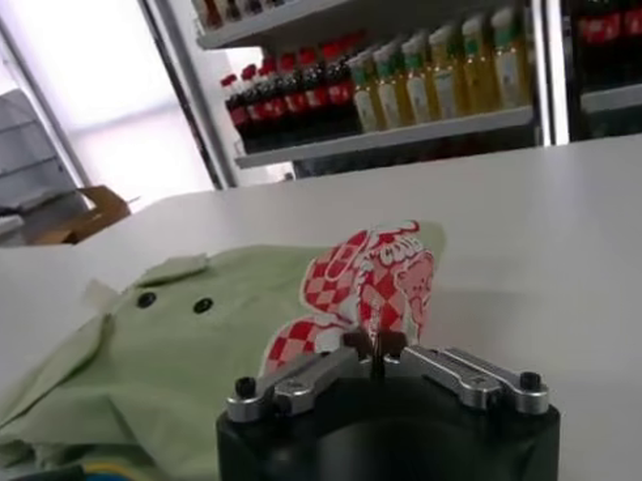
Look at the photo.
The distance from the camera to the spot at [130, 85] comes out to 2.38 m.
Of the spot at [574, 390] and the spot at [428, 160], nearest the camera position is the spot at [574, 390].
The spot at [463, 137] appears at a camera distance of 1.20 m.
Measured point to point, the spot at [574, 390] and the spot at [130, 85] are 2.60 m apart.
